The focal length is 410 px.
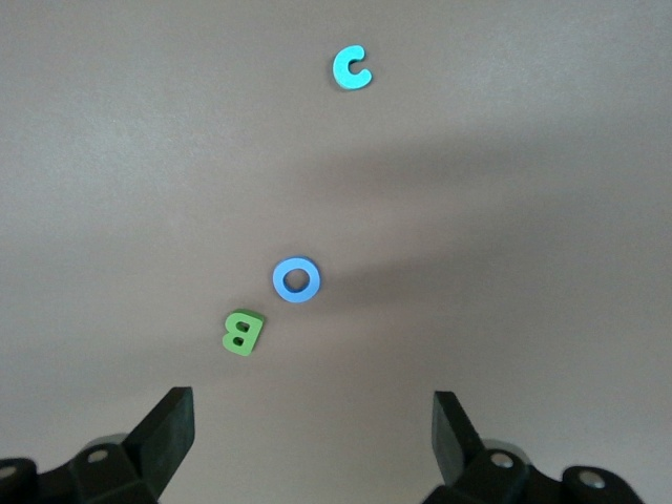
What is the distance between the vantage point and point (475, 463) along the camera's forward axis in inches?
4.12

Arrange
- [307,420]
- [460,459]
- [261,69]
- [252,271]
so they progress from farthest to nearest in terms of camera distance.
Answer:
1. [307,420]
2. [252,271]
3. [261,69]
4. [460,459]

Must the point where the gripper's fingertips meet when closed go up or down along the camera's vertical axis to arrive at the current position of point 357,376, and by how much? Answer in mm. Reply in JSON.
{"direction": "down", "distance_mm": 30}

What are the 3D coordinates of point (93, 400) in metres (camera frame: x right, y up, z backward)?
(-0.183, -0.108, -0.301)

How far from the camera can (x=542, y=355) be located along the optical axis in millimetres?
323

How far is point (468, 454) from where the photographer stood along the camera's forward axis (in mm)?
113

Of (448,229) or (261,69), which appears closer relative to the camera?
(261,69)

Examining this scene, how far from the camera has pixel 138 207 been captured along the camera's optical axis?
0.271 meters

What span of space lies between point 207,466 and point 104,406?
0.092 meters

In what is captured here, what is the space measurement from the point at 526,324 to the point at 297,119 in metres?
0.230

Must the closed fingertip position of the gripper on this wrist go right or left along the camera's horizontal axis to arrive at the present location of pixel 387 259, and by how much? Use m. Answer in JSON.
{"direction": "right", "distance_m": 0.045}

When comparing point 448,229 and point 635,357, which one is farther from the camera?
point 635,357

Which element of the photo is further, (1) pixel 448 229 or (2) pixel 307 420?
(2) pixel 307 420

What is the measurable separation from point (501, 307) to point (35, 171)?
33.7 centimetres

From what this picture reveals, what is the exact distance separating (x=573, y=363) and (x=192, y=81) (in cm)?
35.2

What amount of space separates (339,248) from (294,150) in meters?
0.073

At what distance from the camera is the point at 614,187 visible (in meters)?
0.294

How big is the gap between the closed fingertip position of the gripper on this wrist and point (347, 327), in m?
0.141

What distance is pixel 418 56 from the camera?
10.31 inches

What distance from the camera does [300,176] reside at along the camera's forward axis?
0.900 feet

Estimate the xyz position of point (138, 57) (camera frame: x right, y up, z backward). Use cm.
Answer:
(-12.4, 12.3, -24.9)

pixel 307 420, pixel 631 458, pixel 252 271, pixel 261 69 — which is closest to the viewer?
pixel 261 69

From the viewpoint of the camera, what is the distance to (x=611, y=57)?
0.272 meters

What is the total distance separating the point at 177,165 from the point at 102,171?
4.9 centimetres

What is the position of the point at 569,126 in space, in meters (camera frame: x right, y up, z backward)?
(0.160, 0.091, -0.281)

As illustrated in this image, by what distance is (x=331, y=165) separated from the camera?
0.274 metres

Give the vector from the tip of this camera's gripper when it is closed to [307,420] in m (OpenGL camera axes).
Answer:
(-0.015, -0.067, -0.156)
